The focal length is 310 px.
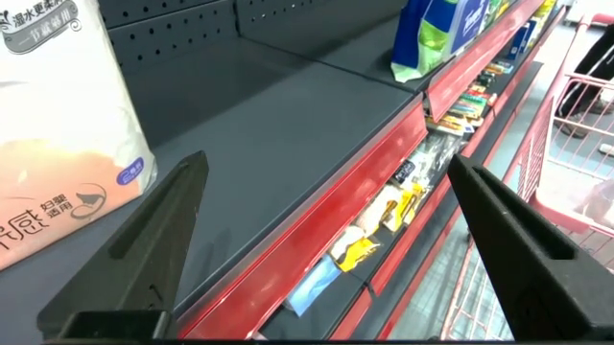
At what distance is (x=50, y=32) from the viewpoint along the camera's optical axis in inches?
6.07

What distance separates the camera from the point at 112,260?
0.079 metres

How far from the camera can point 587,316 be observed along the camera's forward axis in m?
0.065

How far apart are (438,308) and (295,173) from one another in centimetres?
106.2

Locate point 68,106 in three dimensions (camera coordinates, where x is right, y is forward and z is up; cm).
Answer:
(-13.4, 17.8, 4.0)

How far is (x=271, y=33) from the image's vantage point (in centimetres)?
50.6

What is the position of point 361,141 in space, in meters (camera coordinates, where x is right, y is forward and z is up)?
(0.051, 0.287, 0.033)

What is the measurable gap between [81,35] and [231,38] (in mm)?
355

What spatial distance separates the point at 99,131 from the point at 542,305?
0.233 meters

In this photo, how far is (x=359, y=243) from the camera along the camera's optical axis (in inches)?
26.85

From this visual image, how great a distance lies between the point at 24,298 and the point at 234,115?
21.6 cm

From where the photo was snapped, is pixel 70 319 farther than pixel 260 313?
No

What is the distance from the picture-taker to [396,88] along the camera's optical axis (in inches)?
14.18

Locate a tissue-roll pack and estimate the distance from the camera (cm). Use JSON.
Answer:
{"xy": [58, 125], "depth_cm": 17.8}

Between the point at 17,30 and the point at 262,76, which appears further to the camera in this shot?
the point at 262,76

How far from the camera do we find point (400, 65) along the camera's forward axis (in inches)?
14.89

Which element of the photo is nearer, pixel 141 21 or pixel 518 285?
pixel 518 285

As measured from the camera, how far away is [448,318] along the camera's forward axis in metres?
1.003
